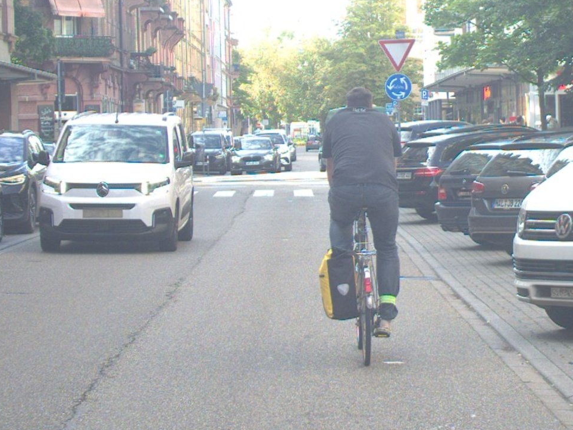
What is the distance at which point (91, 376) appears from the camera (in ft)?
42.8

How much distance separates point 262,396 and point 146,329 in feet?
14.7

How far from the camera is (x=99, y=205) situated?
26400 mm

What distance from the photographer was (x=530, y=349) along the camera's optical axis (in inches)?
577

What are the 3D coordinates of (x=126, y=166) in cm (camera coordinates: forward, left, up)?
(2677, 210, 63)

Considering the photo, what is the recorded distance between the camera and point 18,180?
1230 inches

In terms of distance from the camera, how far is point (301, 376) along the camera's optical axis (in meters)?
13.0

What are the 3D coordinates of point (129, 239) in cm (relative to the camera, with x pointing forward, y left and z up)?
(2641, 203, -31)

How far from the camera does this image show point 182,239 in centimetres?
2657

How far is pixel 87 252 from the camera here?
87.1ft

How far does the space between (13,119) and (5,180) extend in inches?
991

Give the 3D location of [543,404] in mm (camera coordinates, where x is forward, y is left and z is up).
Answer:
(11542, -1456, -1060)

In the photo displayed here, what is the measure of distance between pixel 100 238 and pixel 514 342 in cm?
1203

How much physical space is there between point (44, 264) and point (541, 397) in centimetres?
1280

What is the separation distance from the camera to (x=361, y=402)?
1167 cm

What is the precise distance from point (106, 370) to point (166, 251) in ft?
43.9

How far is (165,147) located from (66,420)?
17.5 meters

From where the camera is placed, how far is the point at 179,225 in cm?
2639
